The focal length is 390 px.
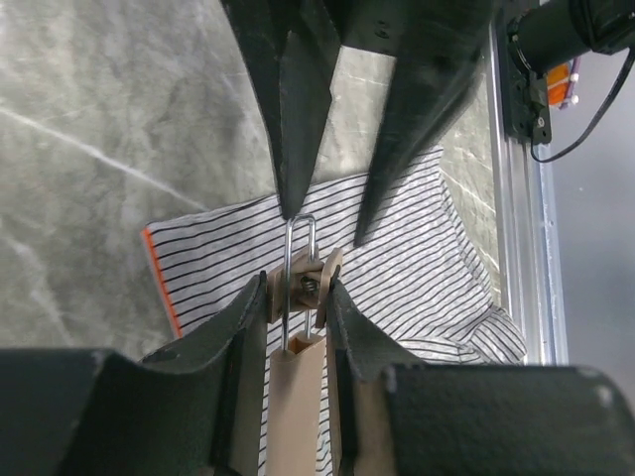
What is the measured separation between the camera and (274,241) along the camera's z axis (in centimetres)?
24.6

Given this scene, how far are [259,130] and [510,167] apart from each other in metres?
0.267

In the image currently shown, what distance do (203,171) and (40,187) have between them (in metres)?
0.082

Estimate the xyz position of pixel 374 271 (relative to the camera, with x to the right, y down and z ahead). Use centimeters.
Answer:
(4.2, 2.2, 28.2)

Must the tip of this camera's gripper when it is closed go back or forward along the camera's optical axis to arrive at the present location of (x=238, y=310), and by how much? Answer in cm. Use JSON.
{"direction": "back", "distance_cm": 4.3}

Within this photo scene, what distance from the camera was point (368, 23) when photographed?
0.143 m

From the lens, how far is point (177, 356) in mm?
74

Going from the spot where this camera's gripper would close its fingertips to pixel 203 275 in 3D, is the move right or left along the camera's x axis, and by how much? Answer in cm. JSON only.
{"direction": "left", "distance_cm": 5.9}

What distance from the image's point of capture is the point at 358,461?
6.4cm

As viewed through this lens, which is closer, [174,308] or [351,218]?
[174,308]

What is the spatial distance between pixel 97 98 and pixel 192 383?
20.6 centimetres

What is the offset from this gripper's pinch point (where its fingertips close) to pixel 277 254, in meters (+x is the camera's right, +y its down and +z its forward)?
(-0.019, -0.009, 0.096)

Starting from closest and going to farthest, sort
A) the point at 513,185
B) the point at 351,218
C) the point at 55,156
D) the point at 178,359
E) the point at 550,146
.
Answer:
the point at 178,359 < the point at 55,156 < the point at 351,218 < the point at 513,185 < the point at 550,146

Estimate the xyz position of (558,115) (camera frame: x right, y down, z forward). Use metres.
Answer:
(0.280, -0.145, 0.445)

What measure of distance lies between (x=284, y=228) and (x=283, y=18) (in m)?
0.147

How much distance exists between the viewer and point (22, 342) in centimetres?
17.8

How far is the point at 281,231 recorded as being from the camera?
0.249 m

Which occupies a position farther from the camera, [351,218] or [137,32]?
[351,218]

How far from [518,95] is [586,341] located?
273 millimetres

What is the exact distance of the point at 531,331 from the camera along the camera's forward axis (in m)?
0.370

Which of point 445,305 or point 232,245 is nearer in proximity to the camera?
point 232,245

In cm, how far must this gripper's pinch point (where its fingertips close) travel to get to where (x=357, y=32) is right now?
10.2

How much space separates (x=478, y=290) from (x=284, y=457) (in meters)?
0.243

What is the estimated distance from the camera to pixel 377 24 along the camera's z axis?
0.463 feet

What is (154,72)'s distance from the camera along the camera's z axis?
0.223 meters

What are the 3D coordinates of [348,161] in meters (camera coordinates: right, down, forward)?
(0.024, -0.058, 0.285)

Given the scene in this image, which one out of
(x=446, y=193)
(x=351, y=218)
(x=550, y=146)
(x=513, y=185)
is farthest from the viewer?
(x=550, y=146)
